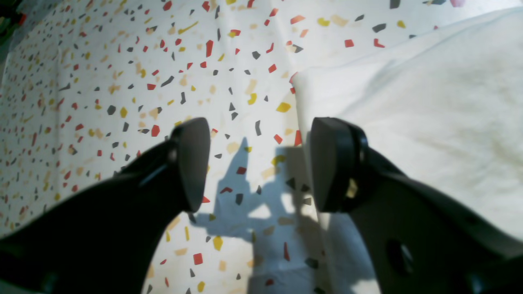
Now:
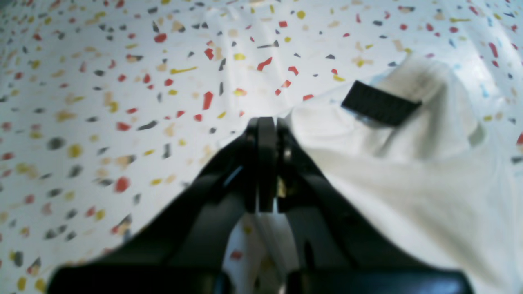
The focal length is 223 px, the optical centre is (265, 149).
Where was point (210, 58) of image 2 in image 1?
[207, 10]
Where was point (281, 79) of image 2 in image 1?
[269, 8]
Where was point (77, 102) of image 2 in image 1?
[119, 76]
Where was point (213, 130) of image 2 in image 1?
[216, 72]
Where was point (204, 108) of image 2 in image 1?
[207, 55]
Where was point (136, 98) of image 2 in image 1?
[157, 61]
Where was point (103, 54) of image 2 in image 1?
[130, 33]
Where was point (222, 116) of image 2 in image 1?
[221, 58]
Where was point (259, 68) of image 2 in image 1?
[248, 5]
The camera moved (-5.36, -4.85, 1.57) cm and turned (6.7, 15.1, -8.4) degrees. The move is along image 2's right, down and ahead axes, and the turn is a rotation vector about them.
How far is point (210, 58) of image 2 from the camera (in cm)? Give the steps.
Match in image 1: (207, 10)
Lens distortion: small
Without the rotation = (207, 10) rotated by (-6.7, -15.1, 8.4) degrees = (166, 22)
Parallax in x = 166 - 210 = -44 px
Pixels from centre = 166 - 265 = -99 px
Depth = (focal length * move right - pixels from centre * move ahead) / parallax = (223 * (-5.36) - (-99) * 1.57) / (-44) = (-1195.28 - (-155.43)) / (-44) = -1039.85 / (-44) = 23.6 cm
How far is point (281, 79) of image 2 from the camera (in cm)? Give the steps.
Match in image 1: (269, 8)
Lens distortion: small
Without the rotation = (269, 8) rotated by (-6.7, -15.1, 8.4) degrees = (229, 38)
Parallax in x = 229 - 281 = -52 px
Pixels from centre = 229 - 265 = -36 px
Depth = (focal length * move right - pixels from centre * move ahead) / parallax = (223 * (-5.36) - (-36) * 1.57) / (-52) = (-1195.28 - (-56.52)) / (-52) = -1138.76 / (-52) = 21.9 cm
